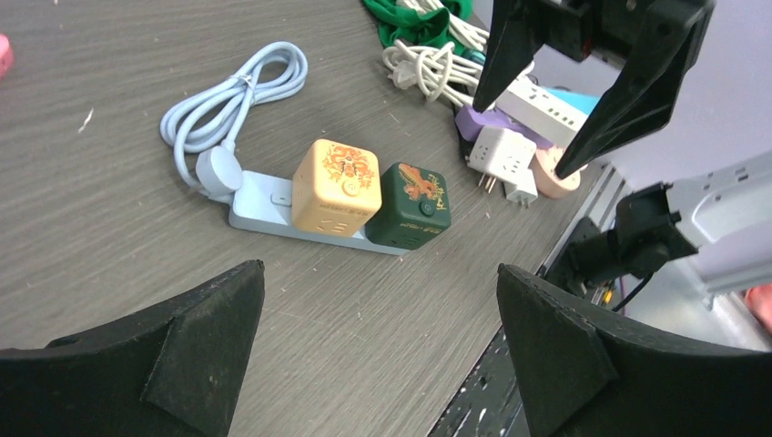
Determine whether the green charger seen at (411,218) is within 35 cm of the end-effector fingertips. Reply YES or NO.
YES
